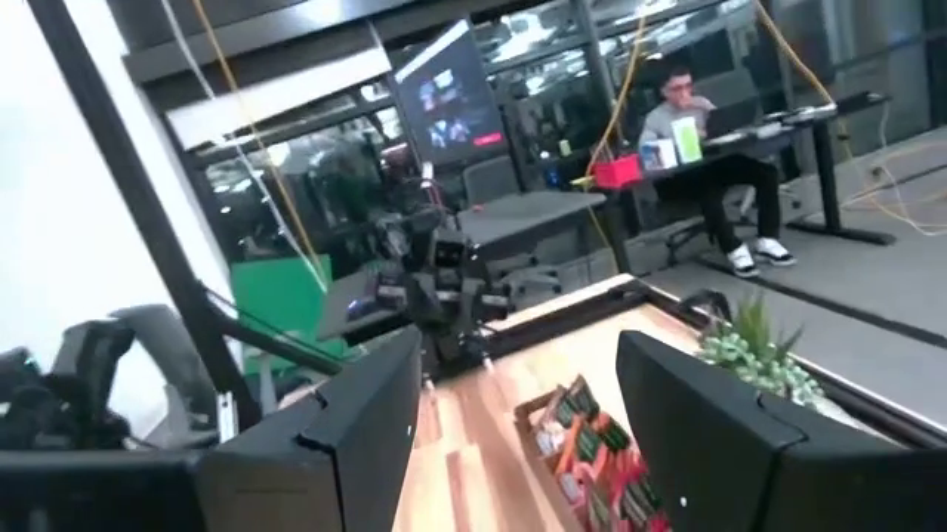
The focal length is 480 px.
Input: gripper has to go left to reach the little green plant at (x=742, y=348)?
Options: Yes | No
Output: No
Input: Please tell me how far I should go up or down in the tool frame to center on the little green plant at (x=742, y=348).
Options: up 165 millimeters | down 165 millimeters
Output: down 165 millimeters
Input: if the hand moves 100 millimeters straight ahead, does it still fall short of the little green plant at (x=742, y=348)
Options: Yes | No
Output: Yes
